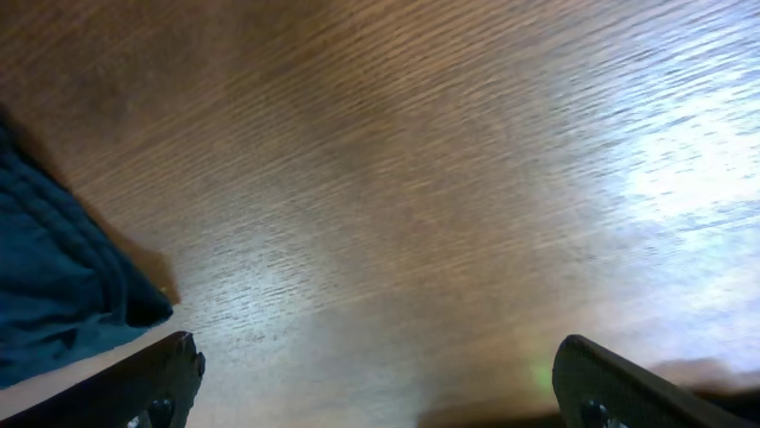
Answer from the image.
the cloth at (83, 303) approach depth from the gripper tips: 3.9 in
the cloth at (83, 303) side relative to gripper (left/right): left
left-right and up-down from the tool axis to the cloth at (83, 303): left by 6.5 in, down by 2.5 in
